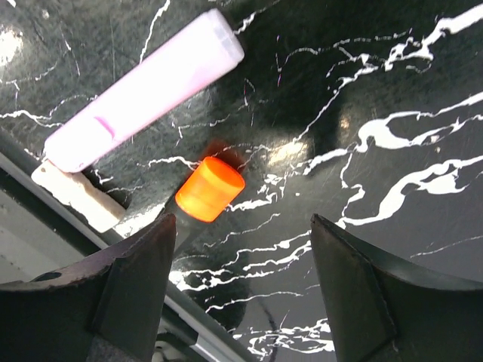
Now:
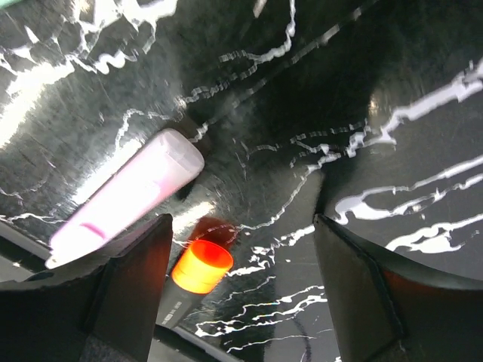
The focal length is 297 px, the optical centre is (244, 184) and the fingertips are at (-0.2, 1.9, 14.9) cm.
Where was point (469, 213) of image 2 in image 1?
[480, 150]
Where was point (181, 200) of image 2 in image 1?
[203, 107]
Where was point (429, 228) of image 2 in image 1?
[441, 164]
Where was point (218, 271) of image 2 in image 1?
[229, 192]
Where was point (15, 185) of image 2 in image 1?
[15, 71]
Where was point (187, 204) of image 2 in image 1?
[208, 112]
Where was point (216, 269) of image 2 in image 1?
[228, 188]
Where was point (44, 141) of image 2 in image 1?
[68, 14]
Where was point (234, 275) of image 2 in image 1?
[237, 210]
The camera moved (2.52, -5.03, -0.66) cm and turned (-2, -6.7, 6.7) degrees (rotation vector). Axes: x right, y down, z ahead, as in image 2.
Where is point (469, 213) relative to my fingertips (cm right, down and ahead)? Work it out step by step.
In image 1: (480, 150)
Lens distortion: small
With the camera's turn undone = (480, 150) rotated by (2, 6.7, -6.7) degrees = (537, 102)
Shift in y = 102 − 213 = -111 px
Pixels from centre = 102 − 184 = -82 px
Depth = (focal length × move down − pixels from centre × move ahead) ÷ shift = (297 × (-5.03) − (-82) × (-0.66)) ÷ (-111) = (-1493.91 − 54.12) ÷ (-111) = -1548.03 ÷ (-111) = 13.9 cm
Right of the camera ≈ 10.7 cm
Down from the camera ≈ 1.4 cm
Offset = (right, down, depth) − fingertips = (10.7, 1.4, 13.9) − (-0.2, 1.9, 14.9) = (10.9, -0.5, -1.0) cm
Would closing now pinch that exact spot? no
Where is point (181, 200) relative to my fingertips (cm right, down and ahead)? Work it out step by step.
In image 1: (203, 107)
Lens distortion: small
With the camera's turn undone = (203, 107) rotated by (2, 6.7, -6.7) degrees = (228, 100)
Shift in y = 100 − 200 = -100 px
Pixels from centre = 100 − 184 = -84 px
Depth = (focal length × move down − pixels from centre × move ahead) ÷ shift = (297 × (-5.03) − (-84) × (-0.66)) ÷ (-100) = (-1493.91 − 55.44) ÷ (-100) = -1549.35 ÷ (-100) = 15.5 cm
Right of the camera = (x − centre x) × depth ÷ focal length = (181 − 244) × 15.5 ÷ 297 = -3.3 cm
Down from the camera = (y − centre y) × depth ÷ focal length = (200 − 184) × 15.5 ÷ 297 = 0.8 cm
Offset = (right, down, depth) − fingertips = (-3.3, 0.8, 15.5) − (-0.2, 1.9, 14.9) = (-3.1, -1.1, 0.6) cm
Would closing now pinch that exact spot? maybe
